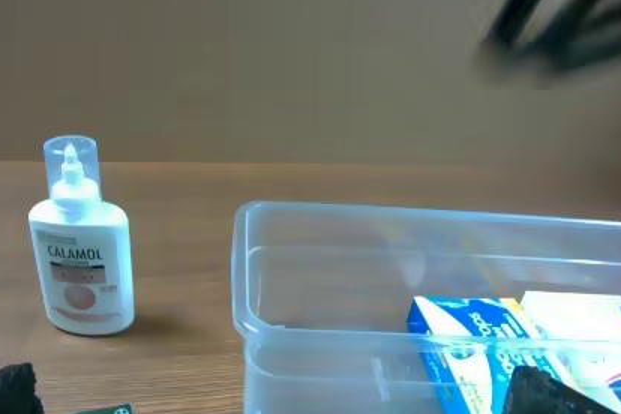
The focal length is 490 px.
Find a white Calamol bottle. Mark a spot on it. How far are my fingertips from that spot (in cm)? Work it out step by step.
Where the fingertips would meet: pixel (269, 389), depth ≈ 9.5 cm
White Calamol bottle: pixel (78, 224), depth ≈ 29.4 cm
Forward = object depth − fingertip depth = 29.4 − 9.5 = 19.9 cm
Right of the fingertips ≈ -11.7 cm
Down from the fingertips ≈ -2.9 cm
Total distance = √(forward² + right² + down²) = √(19.9² + (-11.7)² + (-2.9)²) = 23.3 cm
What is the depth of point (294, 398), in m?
0.251
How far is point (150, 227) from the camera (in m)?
0.479
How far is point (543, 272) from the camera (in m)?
0.354
